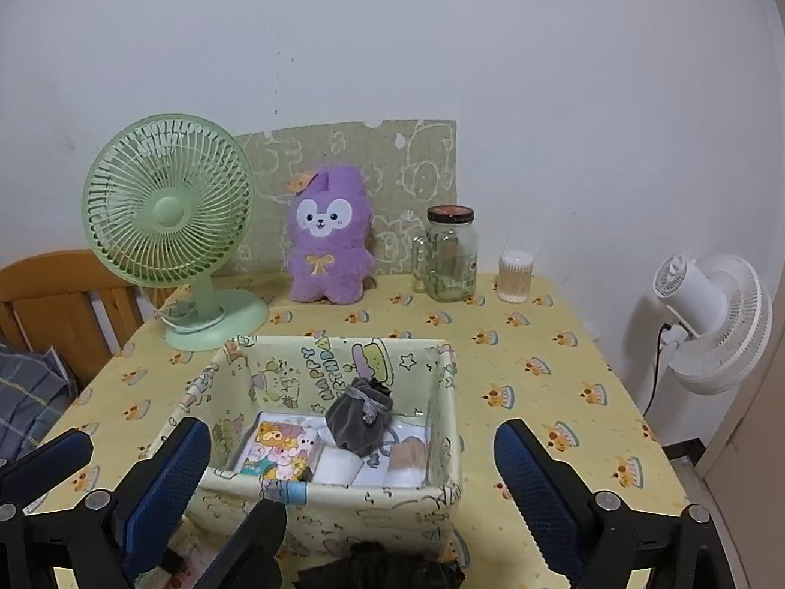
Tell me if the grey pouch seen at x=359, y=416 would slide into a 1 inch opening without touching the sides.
No.

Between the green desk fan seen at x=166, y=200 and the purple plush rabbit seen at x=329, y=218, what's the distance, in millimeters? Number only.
262

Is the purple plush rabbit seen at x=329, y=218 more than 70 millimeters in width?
Yes.

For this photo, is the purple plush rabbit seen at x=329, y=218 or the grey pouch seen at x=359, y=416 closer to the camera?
grey pouch

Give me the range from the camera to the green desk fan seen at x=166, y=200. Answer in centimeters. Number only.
35.1

